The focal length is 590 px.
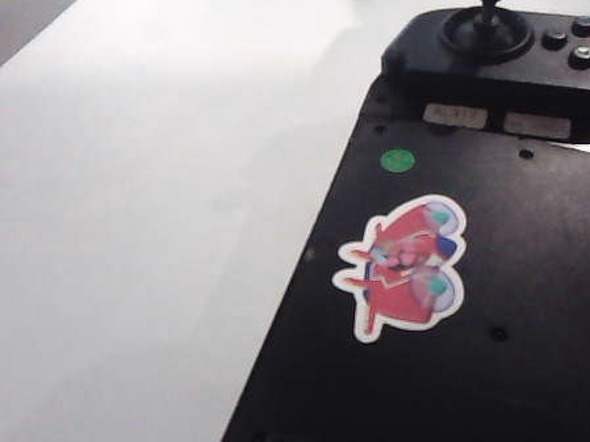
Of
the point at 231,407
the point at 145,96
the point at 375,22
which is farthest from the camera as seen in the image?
the point at 375,22

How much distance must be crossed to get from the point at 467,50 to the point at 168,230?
0.115 metres

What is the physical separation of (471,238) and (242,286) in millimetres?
71

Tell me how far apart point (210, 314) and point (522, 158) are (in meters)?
0.106

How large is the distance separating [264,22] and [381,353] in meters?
0.186

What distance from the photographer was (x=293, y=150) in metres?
0.225

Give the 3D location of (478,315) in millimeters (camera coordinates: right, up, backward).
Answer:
(45, -23, -144)

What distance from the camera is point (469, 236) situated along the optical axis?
16.0 cm

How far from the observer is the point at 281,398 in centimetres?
13.2

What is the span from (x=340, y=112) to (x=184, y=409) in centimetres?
13.1

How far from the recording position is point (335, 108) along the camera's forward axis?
0.240 meters

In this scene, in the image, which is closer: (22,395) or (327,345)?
(327,345)

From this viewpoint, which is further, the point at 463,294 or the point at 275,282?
the point at 275,282

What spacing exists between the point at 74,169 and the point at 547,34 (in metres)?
0.166

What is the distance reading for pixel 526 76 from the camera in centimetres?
18.5

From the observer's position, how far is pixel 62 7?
1476 millimetres

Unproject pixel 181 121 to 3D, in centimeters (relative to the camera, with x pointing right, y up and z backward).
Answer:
(-4.2, 3.8, -23.2)

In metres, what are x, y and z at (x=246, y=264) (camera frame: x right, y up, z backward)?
(-0.015, -0.014, -0.191)

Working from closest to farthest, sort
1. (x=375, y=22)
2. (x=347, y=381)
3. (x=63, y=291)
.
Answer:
1. (x=347, y=381)
2. (x=63, y=291)
3. (x=375, y=22)

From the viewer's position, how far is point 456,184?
17.3 cm

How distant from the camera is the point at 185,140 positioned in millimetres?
225

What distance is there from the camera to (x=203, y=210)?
20.4 centimetres

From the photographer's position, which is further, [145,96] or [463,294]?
[145,96]
